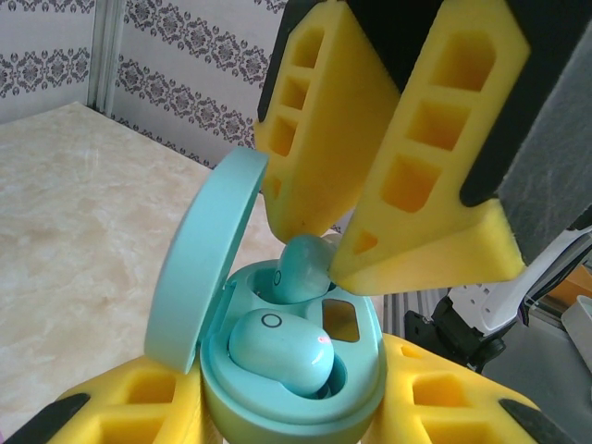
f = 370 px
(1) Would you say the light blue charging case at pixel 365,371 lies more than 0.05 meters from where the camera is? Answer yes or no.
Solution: yes
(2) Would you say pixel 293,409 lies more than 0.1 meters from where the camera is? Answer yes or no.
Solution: no
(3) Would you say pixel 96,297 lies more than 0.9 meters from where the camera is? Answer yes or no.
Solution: no
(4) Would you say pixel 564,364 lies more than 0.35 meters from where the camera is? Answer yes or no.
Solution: yes
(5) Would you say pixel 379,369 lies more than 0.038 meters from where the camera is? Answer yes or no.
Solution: yes
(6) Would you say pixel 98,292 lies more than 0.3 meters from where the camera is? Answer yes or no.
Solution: yes
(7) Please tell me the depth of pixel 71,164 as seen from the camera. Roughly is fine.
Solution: about 0.58 meters
